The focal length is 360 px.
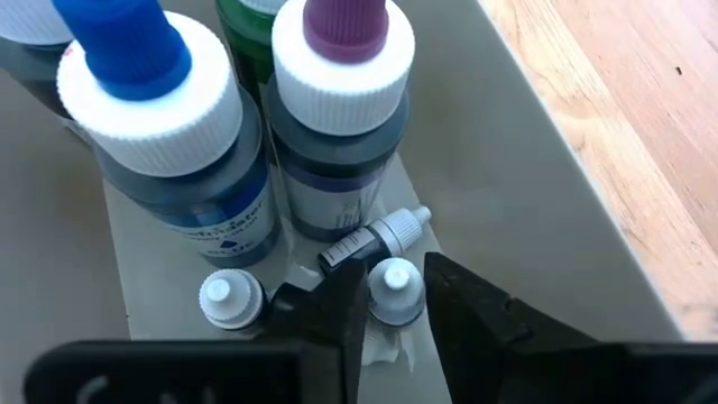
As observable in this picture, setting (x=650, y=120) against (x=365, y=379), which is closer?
(x=365, y=379)

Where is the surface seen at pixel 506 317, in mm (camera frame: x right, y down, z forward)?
(27, 21, 67)

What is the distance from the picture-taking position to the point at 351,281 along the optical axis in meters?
0.084

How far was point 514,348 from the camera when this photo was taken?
0.187 feet

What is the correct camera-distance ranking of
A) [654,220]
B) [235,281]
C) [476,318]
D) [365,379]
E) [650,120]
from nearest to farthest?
[476,318], [235,281], [365,379], [654,220], [650,120]

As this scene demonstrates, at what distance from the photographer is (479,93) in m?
0.107

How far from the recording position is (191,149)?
63 mm

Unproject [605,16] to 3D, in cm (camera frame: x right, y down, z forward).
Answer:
(15.5, -12.0, 22.9)

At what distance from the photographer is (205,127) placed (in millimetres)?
62

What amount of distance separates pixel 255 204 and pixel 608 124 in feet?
0.653

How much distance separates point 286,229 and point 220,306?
0.052m

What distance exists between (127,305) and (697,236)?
26.1cm

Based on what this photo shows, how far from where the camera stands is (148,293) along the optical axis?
137 millimetres

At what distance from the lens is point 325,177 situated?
0.087 meters

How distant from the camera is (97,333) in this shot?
0.427 ft

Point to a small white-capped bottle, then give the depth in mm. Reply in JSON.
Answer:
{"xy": [393, 285], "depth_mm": 98}

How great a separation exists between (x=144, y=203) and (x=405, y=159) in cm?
11.1

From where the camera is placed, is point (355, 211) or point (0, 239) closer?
point (355, 211)
